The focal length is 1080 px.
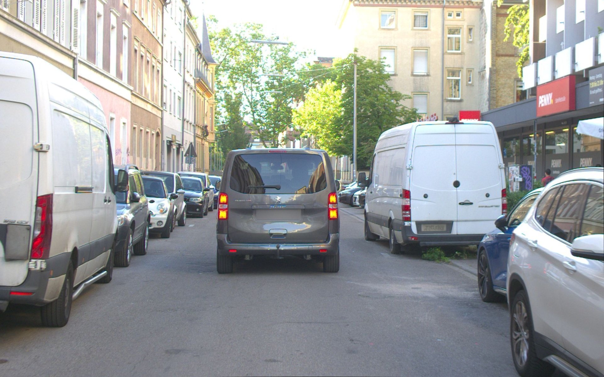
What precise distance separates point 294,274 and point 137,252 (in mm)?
3038

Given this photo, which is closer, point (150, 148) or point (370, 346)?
point (370, 346)

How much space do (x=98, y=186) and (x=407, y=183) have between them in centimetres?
879

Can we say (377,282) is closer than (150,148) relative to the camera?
Yes

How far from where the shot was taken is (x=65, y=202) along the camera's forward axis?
32.3ft

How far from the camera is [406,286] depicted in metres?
14.5

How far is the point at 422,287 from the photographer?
47.5ft

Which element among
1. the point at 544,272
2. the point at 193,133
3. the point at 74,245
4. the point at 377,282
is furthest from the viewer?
the point at 193,133

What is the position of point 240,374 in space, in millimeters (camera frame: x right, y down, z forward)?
(-464, 1475, 8401)

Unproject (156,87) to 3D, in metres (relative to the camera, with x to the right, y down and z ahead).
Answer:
(-6.87, -4.65, 51.60)

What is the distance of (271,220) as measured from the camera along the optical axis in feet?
50.5

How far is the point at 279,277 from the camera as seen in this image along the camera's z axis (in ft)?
50.8

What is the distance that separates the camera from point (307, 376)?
27.3 ft

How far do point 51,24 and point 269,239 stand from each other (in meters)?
15.1

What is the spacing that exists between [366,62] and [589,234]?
70.5 metres

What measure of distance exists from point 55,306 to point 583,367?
5.55 metres

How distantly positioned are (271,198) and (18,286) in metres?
6.36

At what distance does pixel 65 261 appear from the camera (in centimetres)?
970

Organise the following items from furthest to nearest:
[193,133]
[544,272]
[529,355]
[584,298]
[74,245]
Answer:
1. [193,133]
2. [74,245]
3. [529,355]
4. [544,272]
5. [584,298]

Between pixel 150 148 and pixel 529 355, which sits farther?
pixel 150 148

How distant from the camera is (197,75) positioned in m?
73.6

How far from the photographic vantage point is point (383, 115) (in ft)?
247

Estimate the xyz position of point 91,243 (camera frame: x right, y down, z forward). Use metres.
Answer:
(-2.29, 0.64, 11.86)
